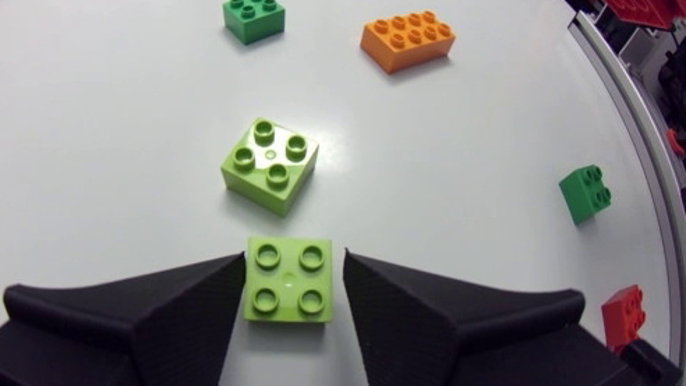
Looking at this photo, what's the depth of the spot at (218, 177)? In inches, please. About 5.5 inches.
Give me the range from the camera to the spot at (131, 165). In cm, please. 13.4 centimeters.
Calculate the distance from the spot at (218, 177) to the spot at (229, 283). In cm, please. The distance is about 7.2 centimeters.
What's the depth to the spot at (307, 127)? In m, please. 0.162 meters.
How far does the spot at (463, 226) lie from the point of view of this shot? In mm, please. It's about 154 millimeters away.
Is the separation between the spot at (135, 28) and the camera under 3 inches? no
